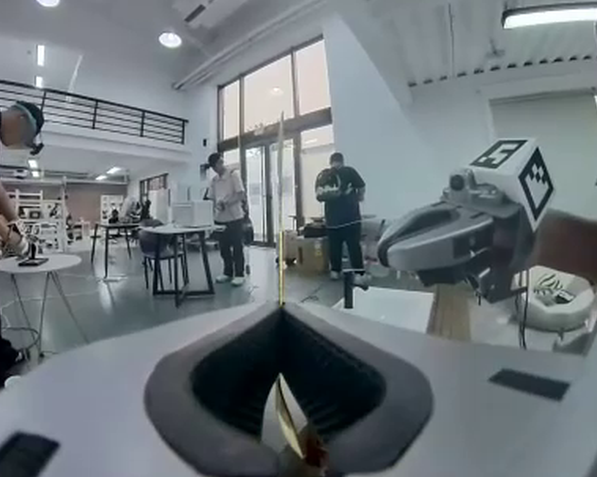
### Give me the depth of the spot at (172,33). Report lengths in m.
Looks like 3.526 metres.

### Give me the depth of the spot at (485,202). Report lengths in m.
0.178 metres.

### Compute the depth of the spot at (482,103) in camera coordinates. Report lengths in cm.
It's about 244.8 centimetres away.

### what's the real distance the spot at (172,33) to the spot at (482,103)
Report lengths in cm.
It comes to 598.6 centimetres.

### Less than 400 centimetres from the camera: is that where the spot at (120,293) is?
Yep

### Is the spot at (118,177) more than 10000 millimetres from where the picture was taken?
Nope

